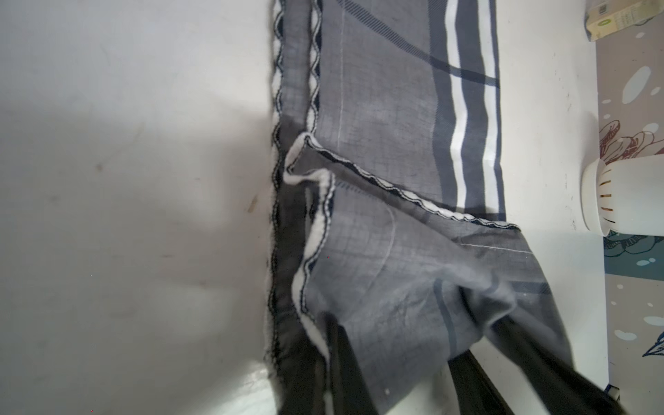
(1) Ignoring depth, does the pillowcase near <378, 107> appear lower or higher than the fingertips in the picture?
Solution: higher
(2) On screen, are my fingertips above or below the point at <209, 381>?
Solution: above
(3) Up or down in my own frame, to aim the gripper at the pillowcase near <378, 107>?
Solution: up
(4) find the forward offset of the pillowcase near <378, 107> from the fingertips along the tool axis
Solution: approximately 7.4 centimeters
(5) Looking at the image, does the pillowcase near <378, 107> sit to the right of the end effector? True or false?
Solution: true
